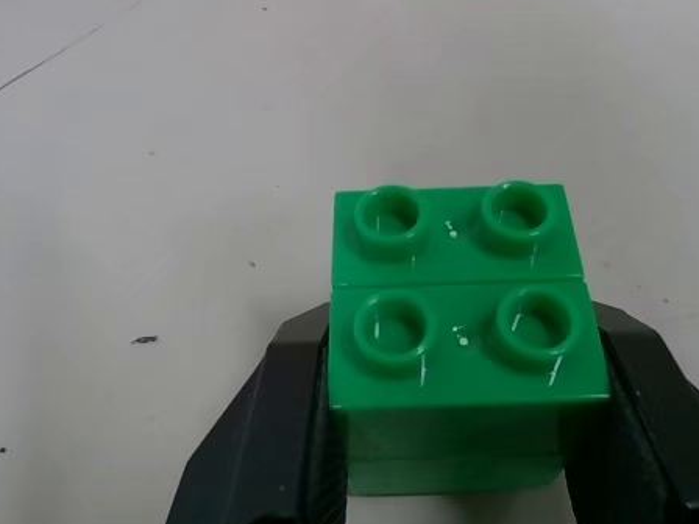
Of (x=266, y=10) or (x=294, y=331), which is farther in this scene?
(x=266, y=10)

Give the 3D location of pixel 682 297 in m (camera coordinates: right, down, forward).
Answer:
(0.060, 0.006, 0.107)

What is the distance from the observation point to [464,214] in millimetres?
84

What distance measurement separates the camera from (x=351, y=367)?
0.072 meters

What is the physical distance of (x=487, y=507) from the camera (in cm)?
8.8

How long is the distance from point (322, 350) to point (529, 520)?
0.039 m

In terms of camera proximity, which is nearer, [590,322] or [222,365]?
[590,322]

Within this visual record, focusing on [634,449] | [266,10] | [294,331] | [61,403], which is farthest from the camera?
[266,10]

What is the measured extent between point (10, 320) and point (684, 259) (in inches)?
5.08

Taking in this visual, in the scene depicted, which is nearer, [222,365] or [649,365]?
[649,365]

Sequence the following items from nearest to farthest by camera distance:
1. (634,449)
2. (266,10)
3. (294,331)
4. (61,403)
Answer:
(634,449)
(294,331)
(61,403)
(266,10)

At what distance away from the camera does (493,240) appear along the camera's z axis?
0.260 feet

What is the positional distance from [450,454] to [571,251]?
32 millimetres

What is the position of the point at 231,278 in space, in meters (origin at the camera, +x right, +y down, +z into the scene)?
(-0.023, 0.003, 0.121)

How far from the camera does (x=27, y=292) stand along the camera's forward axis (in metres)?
0.125

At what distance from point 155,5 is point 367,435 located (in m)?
0.159

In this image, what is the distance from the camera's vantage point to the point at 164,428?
0.104 meters

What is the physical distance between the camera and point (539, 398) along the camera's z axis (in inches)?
2.66

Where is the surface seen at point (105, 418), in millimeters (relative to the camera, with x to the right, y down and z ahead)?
(-41, 27, 106)

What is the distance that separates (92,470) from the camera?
10.1 cm

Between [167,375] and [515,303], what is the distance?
6.6 cm

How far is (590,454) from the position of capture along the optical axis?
0.257 feet

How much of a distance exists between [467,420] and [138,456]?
0.191ft
